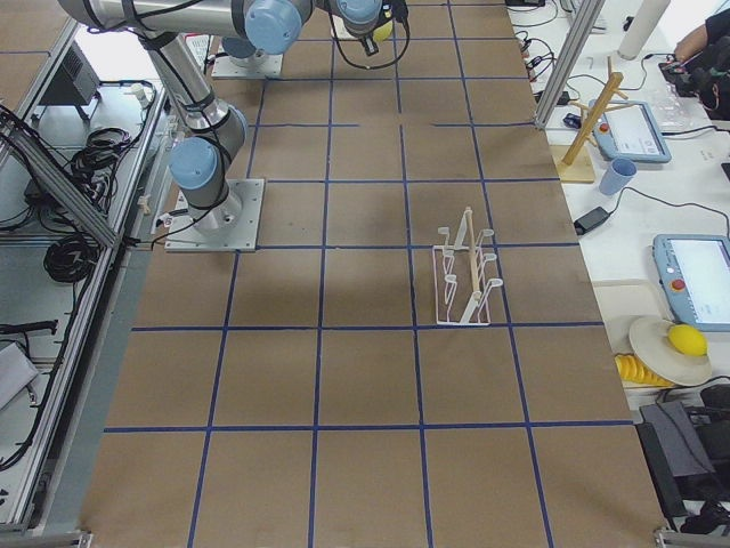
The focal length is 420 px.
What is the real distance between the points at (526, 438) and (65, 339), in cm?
179.6
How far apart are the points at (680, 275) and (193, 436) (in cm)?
133.1
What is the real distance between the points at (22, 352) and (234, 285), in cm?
118.9
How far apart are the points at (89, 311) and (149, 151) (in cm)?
94.8
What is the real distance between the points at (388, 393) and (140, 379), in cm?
58.9
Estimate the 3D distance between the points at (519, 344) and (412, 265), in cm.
33.7
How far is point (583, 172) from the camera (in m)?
1.395
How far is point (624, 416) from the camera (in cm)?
95.4
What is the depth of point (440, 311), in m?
1.080
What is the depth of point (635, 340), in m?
1.087
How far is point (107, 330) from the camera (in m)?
1.931
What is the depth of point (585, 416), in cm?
95.3
